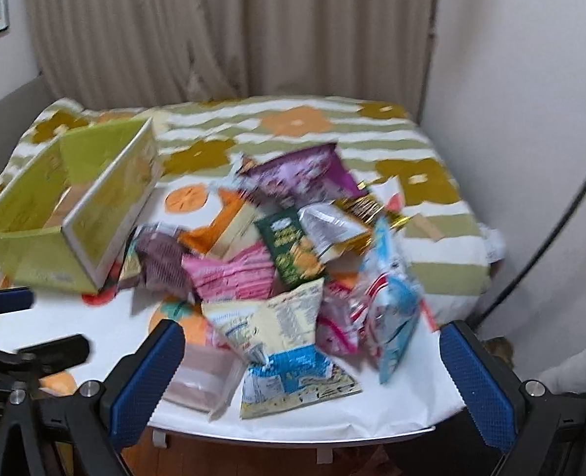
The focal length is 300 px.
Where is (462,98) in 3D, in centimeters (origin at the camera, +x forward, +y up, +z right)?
(98.7, 56.5, 67.8)

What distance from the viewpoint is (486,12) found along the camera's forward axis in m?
0.692

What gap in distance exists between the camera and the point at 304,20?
3.815ft

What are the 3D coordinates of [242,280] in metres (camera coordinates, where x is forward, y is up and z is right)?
(0.302, -0.043, -0.052)

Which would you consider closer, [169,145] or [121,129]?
[121,129]

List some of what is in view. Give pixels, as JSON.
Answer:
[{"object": "black curved rod", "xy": [571, 207]}]

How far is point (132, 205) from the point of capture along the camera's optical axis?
43.6 cm

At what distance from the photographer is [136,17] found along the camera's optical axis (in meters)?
1.068

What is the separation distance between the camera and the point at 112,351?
302mm

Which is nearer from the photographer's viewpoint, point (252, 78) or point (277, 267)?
point (277, 267)

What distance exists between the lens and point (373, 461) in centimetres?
51.9

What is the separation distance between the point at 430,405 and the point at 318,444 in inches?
4.30

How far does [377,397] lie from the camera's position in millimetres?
262

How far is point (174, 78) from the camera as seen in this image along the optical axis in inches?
51.12

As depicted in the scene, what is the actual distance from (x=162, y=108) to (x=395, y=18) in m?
1.216

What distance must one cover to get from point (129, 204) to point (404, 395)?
1.492 feet

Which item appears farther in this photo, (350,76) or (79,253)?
(350,76)

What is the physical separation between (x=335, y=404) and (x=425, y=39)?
1.610m
